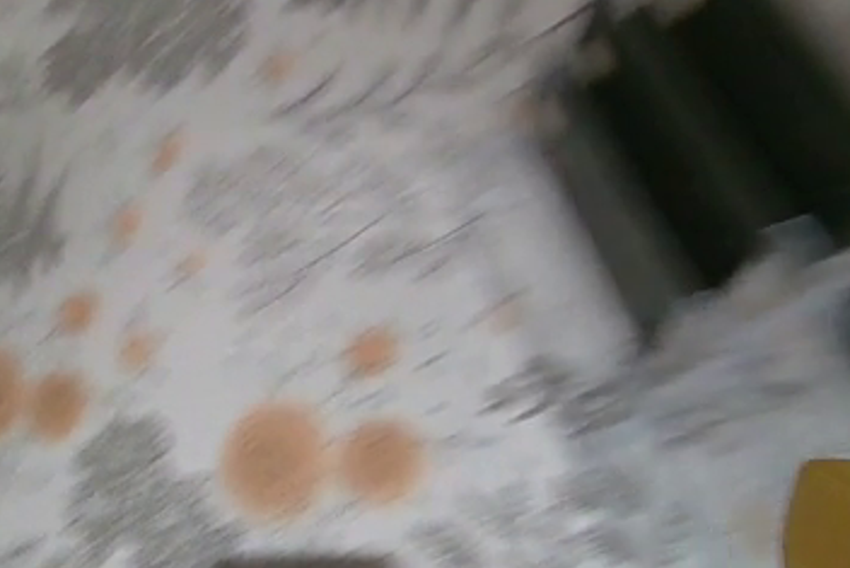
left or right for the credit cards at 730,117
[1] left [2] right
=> [2] right
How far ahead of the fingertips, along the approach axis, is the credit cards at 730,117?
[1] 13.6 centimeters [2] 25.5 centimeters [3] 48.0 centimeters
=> [1] 13.6 centimeters
